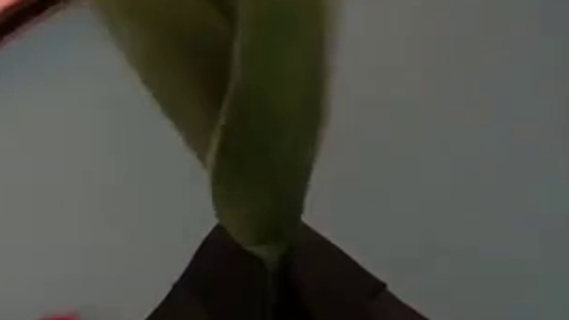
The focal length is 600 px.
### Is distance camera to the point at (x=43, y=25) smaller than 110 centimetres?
Yes.

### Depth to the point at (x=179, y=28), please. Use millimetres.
About 92 millimetres.

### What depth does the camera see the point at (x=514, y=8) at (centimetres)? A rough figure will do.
About 40 centimetres.

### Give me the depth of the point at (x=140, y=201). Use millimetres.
About 428 millimetres.

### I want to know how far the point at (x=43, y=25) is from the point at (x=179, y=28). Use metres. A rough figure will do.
About 0.53 metres.

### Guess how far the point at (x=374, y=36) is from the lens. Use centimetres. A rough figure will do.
About 42 centimetres.

